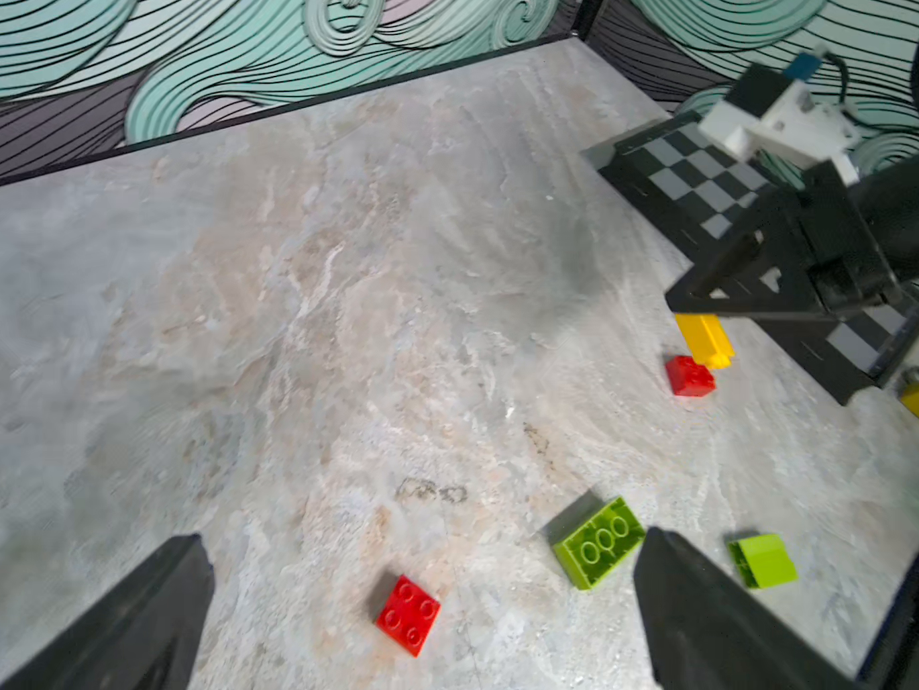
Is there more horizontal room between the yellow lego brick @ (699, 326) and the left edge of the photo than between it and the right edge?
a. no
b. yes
b

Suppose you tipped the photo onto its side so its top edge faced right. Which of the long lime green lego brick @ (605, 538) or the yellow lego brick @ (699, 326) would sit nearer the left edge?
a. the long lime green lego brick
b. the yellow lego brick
a

